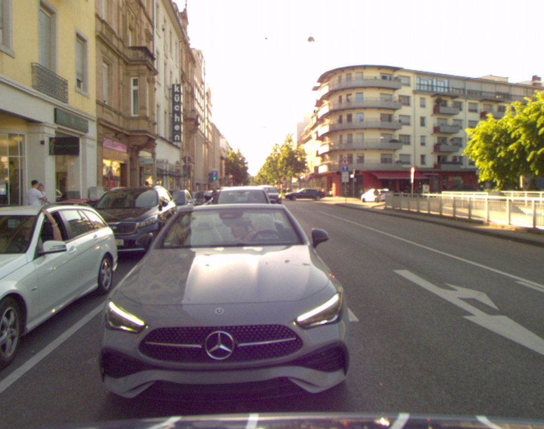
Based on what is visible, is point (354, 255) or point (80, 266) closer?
point (80, 266)

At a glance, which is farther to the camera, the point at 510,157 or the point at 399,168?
the point at 399,168

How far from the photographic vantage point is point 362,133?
202 ft

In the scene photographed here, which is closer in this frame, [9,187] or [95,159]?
[9,187]

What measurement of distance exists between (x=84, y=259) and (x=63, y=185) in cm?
1708

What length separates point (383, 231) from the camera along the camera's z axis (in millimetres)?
16327

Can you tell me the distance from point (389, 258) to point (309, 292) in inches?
286

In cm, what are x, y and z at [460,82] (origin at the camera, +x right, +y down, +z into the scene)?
(2852, -2019, 6796)

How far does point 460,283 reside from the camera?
7815mm

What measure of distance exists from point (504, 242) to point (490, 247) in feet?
5.30

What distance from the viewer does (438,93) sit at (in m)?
65.2

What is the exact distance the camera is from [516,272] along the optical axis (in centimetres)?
893

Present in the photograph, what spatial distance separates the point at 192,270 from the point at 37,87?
40.1ft

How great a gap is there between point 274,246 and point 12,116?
10362mm

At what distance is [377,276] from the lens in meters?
8.35

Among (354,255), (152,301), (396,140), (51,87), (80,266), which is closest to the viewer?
(152,301)

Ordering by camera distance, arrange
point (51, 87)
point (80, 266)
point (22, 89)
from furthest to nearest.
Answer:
point (51, 87), point (22, 89), point (80, 266)

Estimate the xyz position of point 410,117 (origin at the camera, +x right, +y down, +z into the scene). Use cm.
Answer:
(1981, -1407, 6433)

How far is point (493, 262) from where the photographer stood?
10015mm

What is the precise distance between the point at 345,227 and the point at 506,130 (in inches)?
811

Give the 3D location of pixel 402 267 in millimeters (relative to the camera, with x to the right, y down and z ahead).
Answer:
(2601, 1065, 9124)

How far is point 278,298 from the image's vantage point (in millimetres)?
3288

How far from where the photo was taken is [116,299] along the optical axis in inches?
141
